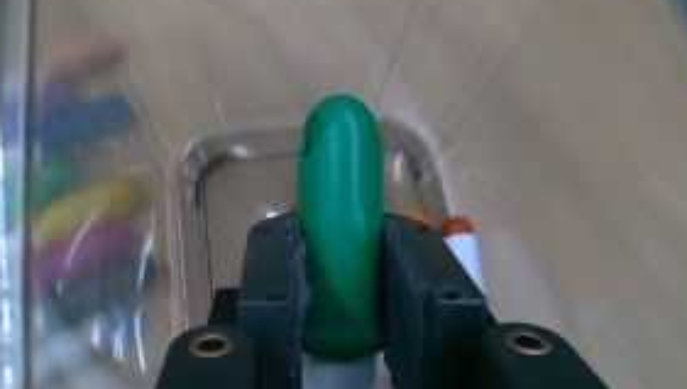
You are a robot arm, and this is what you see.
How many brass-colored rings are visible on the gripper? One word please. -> Two
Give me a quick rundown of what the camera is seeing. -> A dark two-jaw gripper is holding a green, round-ended object upright above a clear plastic container on a pale wood-look surface. To the left, several blurry colored items, including blue, yellow and pink ones, are visible through clear plastic. A white item with an orange-red end is just right of the gripper.
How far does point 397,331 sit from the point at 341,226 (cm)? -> 2.2 centimeters.
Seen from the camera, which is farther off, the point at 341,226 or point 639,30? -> Point 639,30.
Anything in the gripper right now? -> Yes, it's holding a green, smooth object with a rounded end.
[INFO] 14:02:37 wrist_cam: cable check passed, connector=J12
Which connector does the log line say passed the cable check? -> Connector J12
